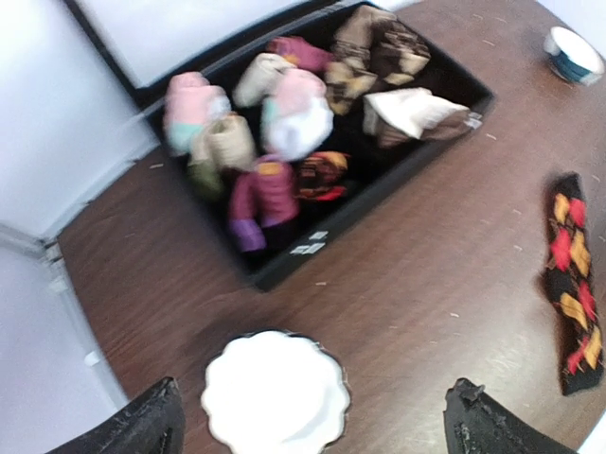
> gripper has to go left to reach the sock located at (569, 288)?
nope
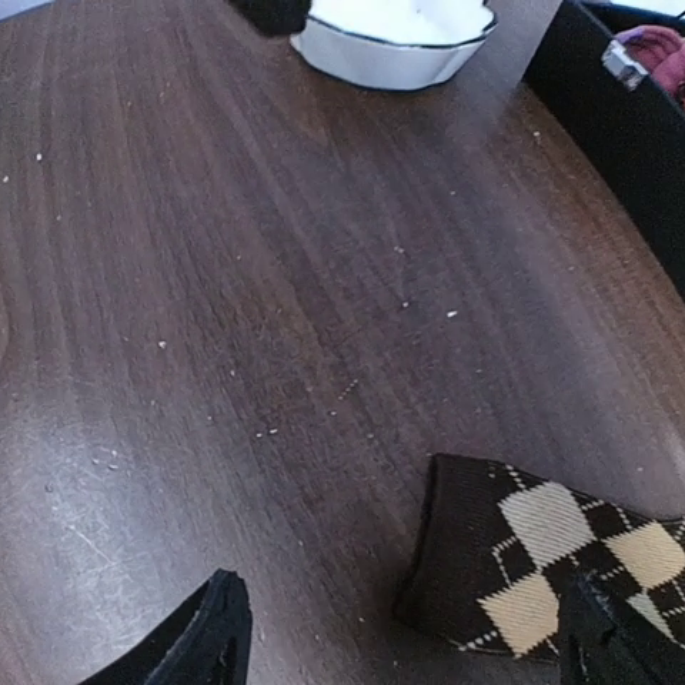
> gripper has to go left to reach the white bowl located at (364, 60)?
yep
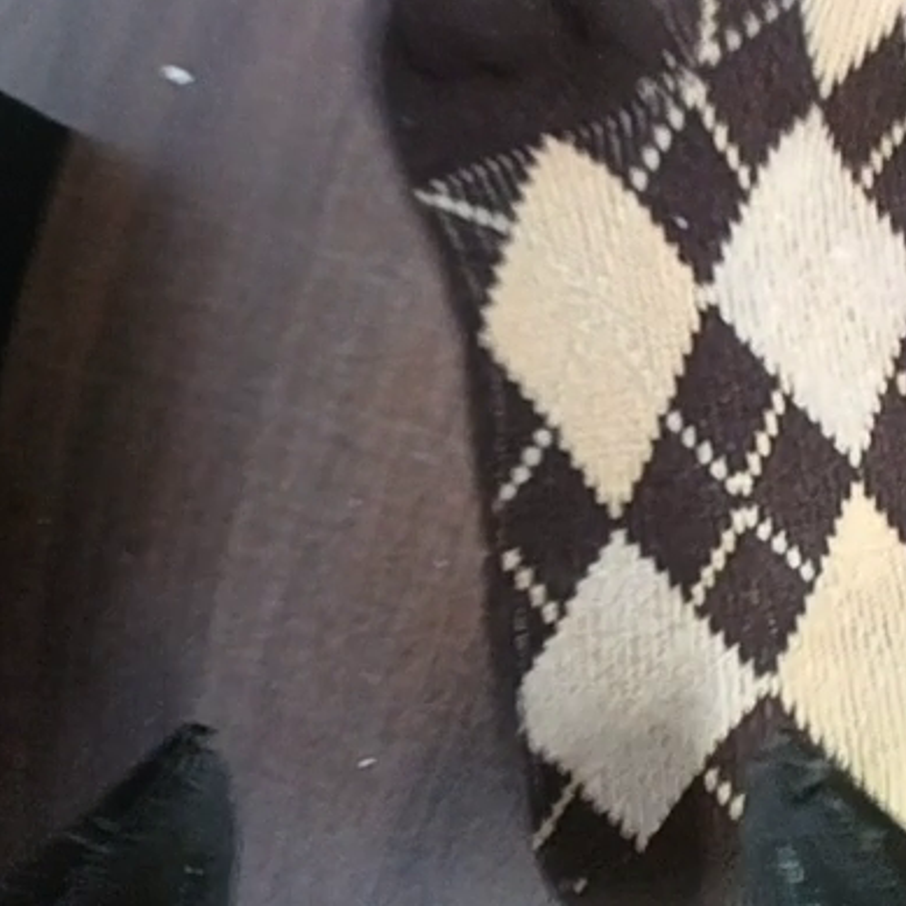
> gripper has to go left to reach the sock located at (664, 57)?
nope
